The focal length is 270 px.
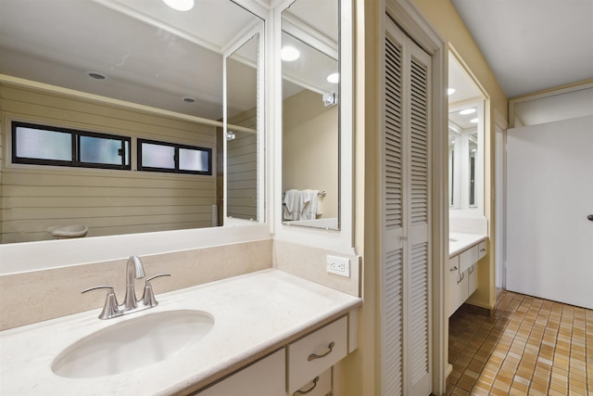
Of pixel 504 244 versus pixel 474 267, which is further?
pixel 504 244

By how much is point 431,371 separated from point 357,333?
0.96 m

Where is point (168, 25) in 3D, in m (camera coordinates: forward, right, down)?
(1.25, -0.60, -0.80)

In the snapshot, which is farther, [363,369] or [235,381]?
[363,369]

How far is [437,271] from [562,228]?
2.53m

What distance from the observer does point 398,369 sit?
4.54 ft

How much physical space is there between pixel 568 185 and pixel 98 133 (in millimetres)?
4257

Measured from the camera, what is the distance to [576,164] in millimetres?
2930

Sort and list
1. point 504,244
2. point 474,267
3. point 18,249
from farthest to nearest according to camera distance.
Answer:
point 504,244 > point 474,267 > point 18,249

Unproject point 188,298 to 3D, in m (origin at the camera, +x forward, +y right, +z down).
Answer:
(1.10, -0.44, 0.41)

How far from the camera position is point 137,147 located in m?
1.14

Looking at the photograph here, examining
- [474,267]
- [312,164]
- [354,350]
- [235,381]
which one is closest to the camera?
[235,381]

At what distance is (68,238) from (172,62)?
2.88 ft

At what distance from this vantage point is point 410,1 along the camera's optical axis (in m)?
1.36

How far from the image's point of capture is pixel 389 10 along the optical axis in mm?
1318

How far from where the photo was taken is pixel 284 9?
4.77ft

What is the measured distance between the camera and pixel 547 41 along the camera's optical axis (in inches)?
91.7

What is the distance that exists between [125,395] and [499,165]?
14.0ft

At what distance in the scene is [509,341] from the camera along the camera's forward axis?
2.30m

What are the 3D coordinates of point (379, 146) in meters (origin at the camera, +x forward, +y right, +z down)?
(1.19, 0.37, -0.23)

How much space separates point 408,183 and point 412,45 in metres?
0.78

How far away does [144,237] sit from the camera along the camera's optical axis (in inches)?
43.8

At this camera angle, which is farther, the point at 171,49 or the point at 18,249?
the point at 171,49
